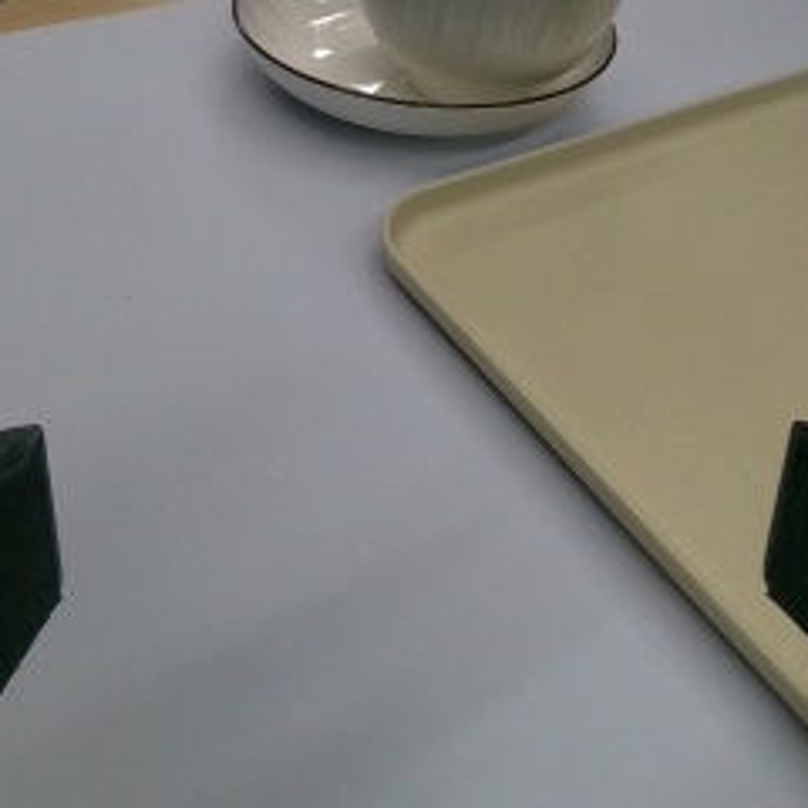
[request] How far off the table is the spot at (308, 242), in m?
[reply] About 0.000 m
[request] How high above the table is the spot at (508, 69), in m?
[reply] About 0.039 m
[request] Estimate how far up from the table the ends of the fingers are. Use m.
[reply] About 0.080 m
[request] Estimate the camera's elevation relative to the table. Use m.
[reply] About 0.170 m
